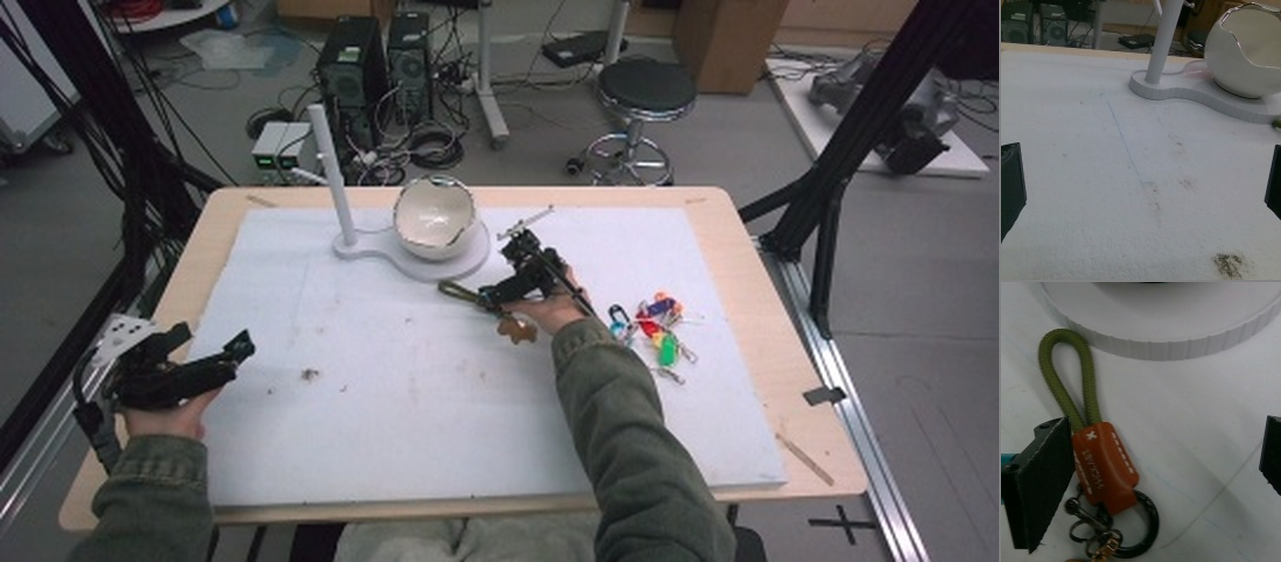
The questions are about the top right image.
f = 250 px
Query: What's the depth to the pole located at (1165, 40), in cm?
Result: Its depth is about 30cm.
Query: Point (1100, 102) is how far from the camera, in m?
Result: About 0.30m.
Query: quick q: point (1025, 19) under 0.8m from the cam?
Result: no
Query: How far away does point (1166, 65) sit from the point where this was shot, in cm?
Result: About 43cm from the camera.
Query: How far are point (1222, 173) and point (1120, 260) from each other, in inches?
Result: 5in
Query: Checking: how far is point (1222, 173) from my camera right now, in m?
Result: Maybe 0.26m.
